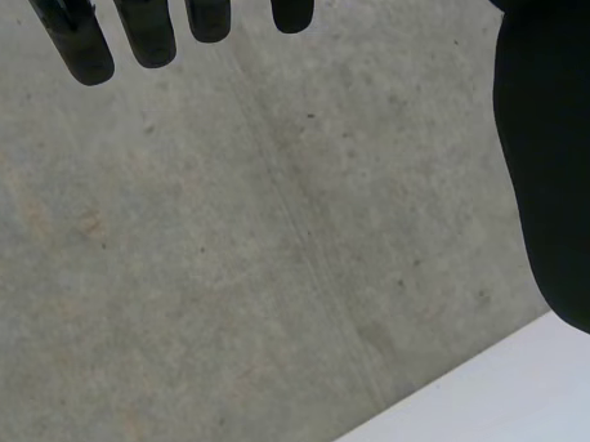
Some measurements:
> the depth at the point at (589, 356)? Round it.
~24 in
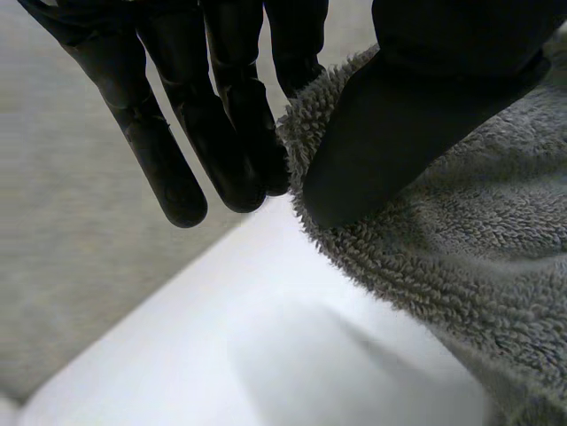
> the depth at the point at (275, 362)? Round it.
~14 in
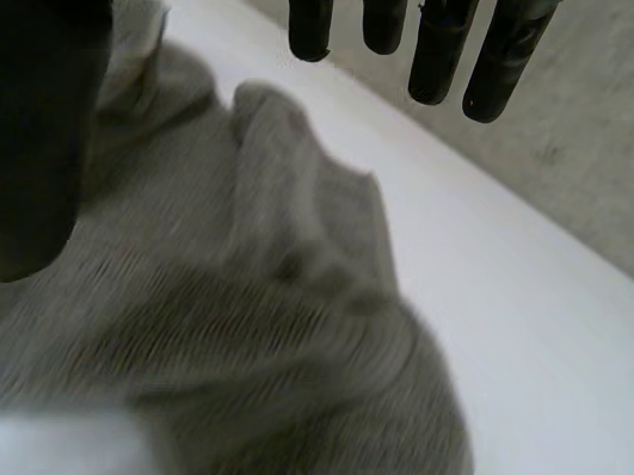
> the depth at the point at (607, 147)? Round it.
~24 in
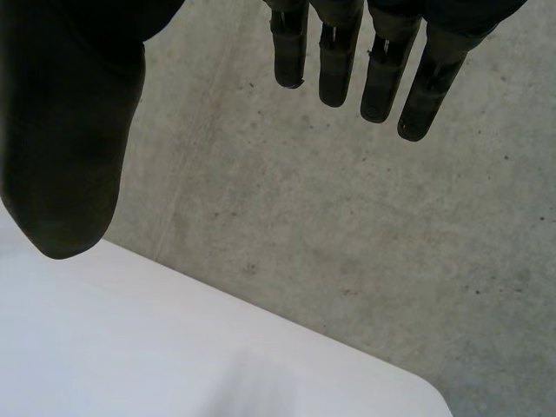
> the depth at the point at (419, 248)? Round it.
~26 in
